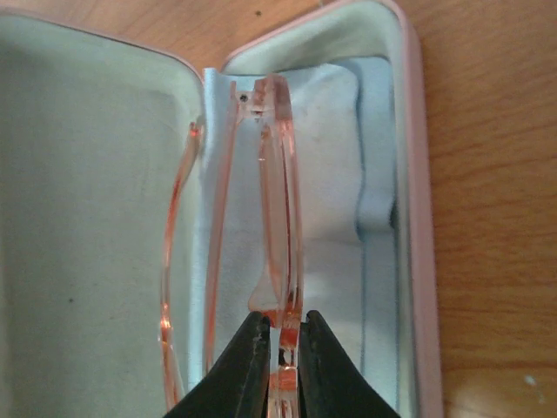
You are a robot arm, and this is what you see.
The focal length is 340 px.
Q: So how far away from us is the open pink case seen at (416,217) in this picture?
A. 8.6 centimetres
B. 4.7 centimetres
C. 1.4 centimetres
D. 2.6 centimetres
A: A.
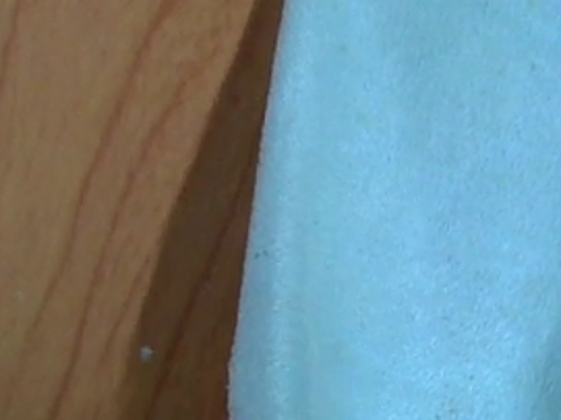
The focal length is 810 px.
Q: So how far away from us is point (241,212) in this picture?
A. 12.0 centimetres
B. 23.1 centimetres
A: A.
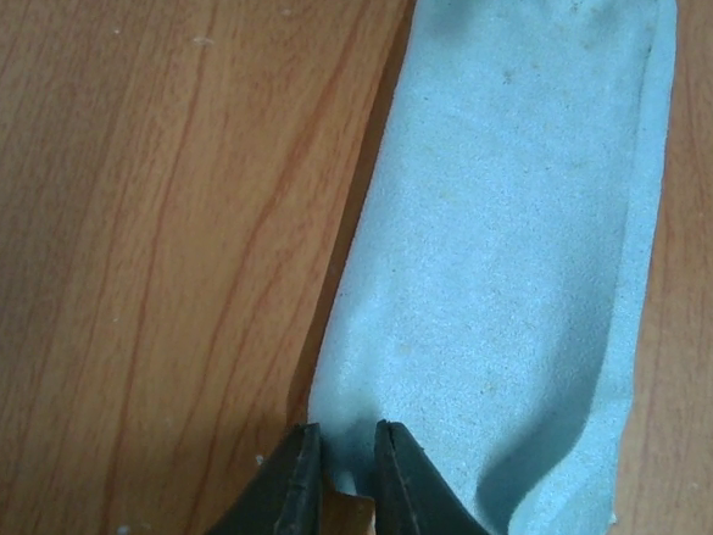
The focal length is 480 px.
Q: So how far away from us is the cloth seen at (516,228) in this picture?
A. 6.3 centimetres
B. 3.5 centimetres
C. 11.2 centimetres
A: C.
